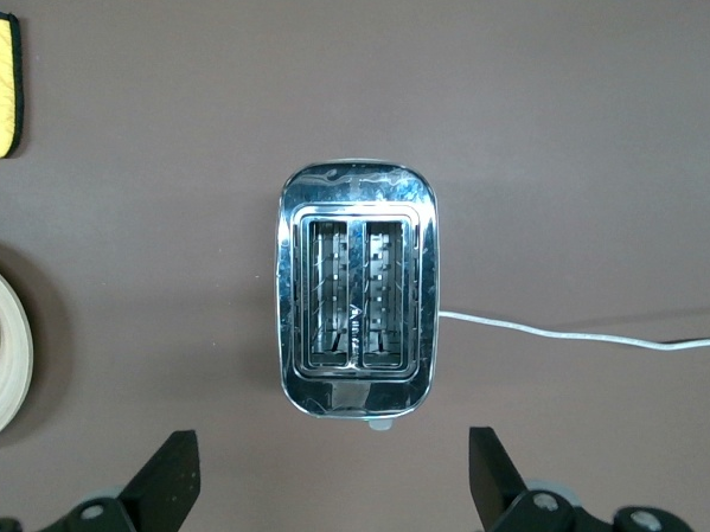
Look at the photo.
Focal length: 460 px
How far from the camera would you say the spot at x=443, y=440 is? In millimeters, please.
630 mm.

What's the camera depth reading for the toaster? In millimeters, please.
Looks like 435 mm.

